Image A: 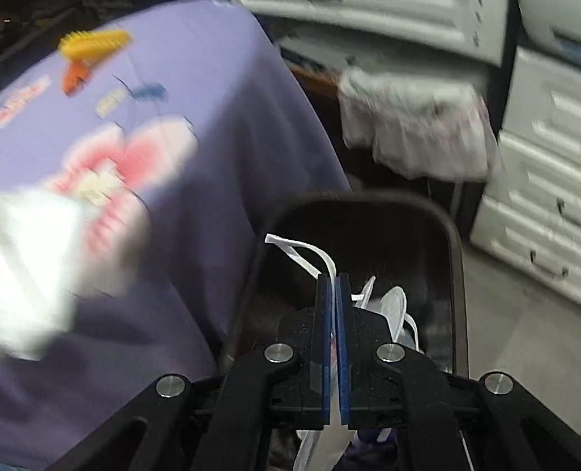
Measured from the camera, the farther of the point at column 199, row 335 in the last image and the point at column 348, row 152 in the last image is the point at column 348, row 152 in the last image.
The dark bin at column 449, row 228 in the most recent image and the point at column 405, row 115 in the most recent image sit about 39.8 cm from each other.
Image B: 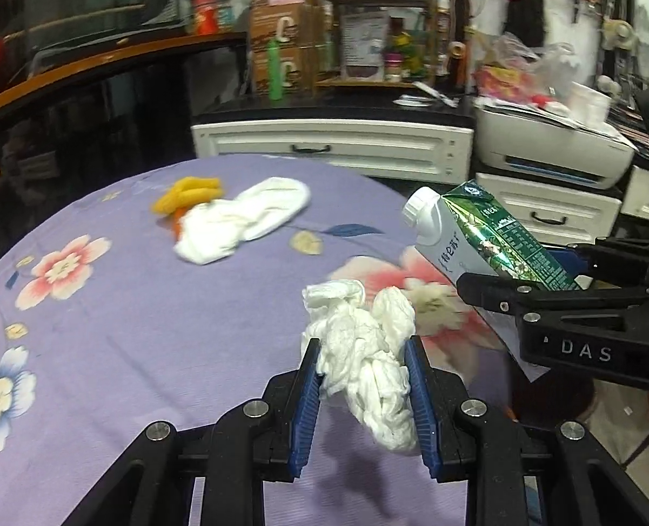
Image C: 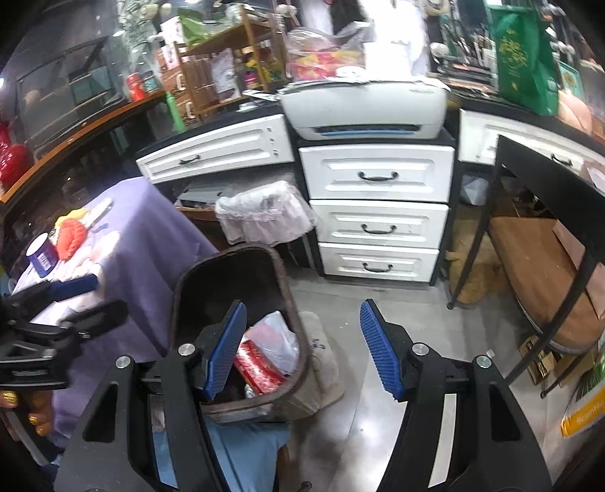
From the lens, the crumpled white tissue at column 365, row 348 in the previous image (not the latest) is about 11.0 cm away.
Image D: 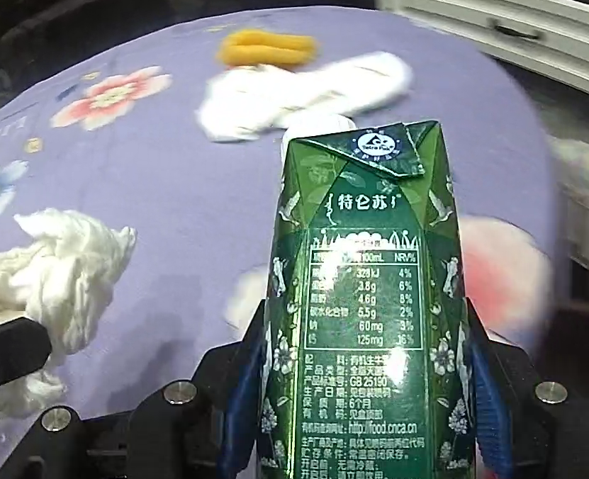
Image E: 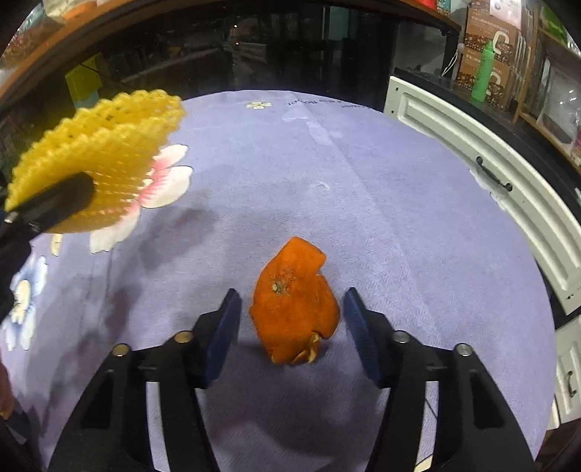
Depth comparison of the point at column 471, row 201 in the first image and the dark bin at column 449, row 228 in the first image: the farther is the point at column 471, row 201 in the first image.
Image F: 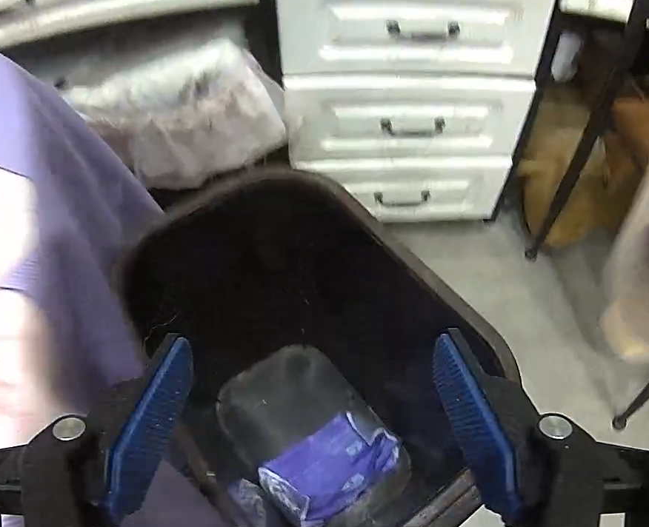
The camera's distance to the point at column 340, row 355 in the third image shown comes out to 74.5 cm.
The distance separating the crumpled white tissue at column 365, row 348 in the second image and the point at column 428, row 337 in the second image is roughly 13.8 cm.
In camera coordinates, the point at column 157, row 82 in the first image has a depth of 29.2 cm.
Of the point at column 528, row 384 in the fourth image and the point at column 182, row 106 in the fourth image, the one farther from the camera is the point at column 182, row 106 in the fourth image.
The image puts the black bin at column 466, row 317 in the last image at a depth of 30.1 cm.
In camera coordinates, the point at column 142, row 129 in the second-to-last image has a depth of 7.3 cm.
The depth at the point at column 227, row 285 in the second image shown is 29.5 cm.
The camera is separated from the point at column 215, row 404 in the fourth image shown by 8.3 cm.
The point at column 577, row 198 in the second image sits 64.9 cm from the camera.
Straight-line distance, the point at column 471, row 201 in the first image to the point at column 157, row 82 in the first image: 69.5 cm.
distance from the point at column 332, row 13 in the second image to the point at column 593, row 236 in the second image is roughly 104.9 cm
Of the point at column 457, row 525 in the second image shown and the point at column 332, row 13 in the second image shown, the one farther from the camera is the point at column 332, row 13 in the second image shown.
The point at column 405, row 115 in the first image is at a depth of 63.9 cm.
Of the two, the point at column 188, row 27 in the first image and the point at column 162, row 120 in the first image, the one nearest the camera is the point at column 162, row 120 in the first image.
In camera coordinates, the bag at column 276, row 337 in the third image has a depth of 51.3 cm.
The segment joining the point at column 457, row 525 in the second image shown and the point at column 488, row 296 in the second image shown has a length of 12.4 cm.
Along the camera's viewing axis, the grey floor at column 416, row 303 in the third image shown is 81.9 cm out.
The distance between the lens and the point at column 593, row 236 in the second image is 68.6 cm.
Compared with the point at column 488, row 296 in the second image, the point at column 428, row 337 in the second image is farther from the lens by 8.9 cm.
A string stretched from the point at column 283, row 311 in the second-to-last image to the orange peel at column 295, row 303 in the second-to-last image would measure 0.6 cm.
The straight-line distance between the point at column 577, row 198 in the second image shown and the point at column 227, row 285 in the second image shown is 82.3 cm.
